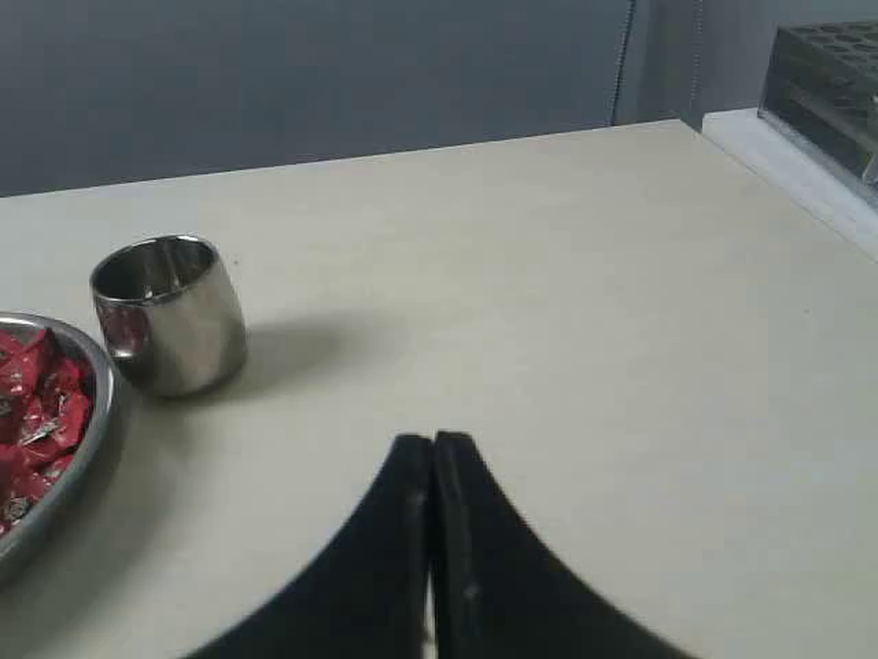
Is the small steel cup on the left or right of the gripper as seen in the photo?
left
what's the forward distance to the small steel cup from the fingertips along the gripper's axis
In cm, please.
23.2 cm
